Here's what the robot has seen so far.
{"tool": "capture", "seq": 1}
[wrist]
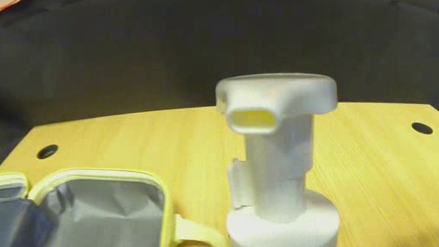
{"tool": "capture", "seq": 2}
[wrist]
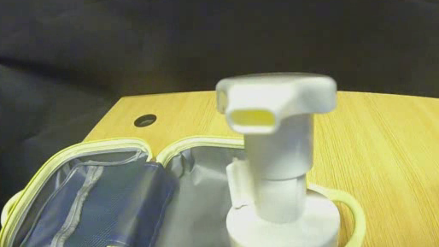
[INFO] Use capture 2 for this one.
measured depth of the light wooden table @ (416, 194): 347mm
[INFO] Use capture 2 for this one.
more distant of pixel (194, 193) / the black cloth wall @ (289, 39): The black cloth wall @ (289, 39)
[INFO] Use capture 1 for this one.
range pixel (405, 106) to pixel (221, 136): 529mm
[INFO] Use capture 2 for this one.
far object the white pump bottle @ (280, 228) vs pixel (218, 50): Pixel (218, 50)
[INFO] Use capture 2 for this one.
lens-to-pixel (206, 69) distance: 643mm
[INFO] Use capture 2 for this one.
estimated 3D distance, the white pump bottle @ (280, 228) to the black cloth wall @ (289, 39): 536mm
